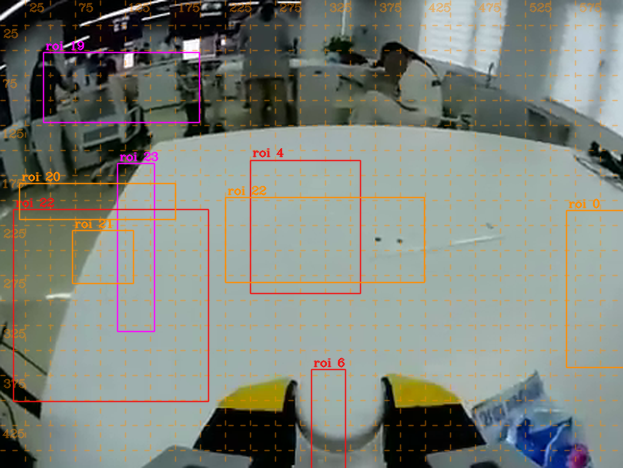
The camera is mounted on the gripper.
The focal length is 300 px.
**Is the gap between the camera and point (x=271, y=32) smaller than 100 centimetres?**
no

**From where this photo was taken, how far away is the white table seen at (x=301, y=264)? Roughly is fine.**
around 41 centimetres

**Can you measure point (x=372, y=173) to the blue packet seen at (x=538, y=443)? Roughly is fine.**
around 59 centimetres

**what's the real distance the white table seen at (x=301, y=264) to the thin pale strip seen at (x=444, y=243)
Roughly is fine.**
around 23 centimetres

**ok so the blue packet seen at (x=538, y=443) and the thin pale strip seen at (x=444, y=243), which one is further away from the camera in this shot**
the thin pale strip

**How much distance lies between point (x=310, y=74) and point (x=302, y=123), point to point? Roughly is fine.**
around 55 centimetres

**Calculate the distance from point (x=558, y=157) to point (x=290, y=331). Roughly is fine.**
around 132 centimetres

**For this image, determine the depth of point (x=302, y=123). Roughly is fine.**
around 315 centimetres

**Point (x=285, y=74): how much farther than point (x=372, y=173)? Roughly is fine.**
around 194 centimetres

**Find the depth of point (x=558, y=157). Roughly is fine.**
around 94 centimetres

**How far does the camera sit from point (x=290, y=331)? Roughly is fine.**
around 32 centimetres

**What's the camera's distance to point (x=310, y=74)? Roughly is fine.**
around 285 centimetres

